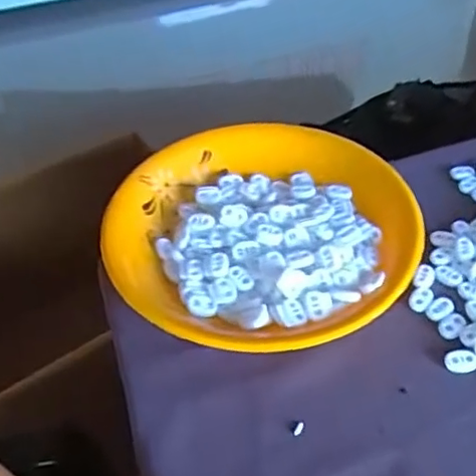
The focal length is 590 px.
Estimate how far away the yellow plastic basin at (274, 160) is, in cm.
47.7
